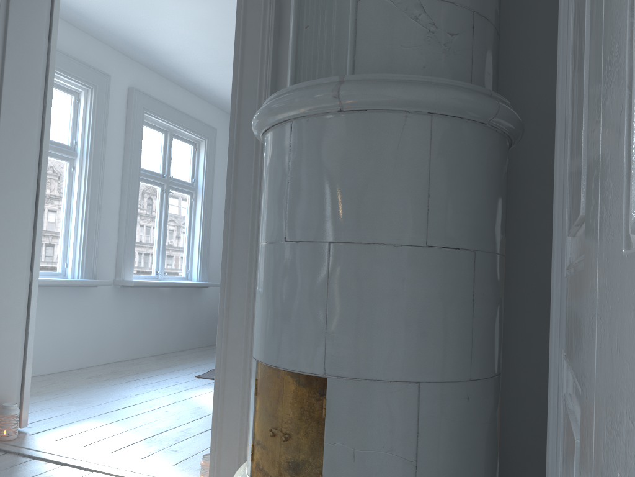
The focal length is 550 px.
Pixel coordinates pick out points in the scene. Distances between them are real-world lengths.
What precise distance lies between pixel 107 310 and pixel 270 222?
155 inches

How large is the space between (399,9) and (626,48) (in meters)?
1.17

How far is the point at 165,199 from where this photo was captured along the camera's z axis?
5.70 meters

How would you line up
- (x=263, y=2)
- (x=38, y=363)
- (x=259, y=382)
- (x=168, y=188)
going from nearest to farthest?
(x=259, y=382)
(x=263, y=2)
(x=38, y=363)
(x=168, y=188)

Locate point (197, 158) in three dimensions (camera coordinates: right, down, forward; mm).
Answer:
(-1355, -1021, 6210)

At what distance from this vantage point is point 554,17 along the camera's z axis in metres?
1.76

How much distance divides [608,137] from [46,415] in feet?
11.3

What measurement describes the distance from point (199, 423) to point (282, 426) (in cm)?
197

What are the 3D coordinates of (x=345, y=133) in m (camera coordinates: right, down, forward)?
(0.07, -0.28, 1.31)

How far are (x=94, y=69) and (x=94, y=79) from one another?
8 centimetres

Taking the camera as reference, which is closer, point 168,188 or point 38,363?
point 38,363

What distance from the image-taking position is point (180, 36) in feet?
15.1

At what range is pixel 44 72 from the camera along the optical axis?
9.49 feet

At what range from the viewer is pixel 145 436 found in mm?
2833

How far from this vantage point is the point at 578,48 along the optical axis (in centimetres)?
68

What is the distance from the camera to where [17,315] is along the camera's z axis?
2762 millimetres

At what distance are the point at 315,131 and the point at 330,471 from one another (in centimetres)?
80

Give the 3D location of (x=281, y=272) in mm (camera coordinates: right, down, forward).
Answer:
(-90, 62, 1394)

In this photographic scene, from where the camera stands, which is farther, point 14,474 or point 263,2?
point 14,474

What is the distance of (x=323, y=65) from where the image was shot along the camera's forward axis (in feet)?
5.13

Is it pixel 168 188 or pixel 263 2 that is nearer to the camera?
pixel 263 2

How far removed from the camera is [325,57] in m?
1.56

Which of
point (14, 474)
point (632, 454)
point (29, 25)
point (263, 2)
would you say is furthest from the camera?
point (29, 25)
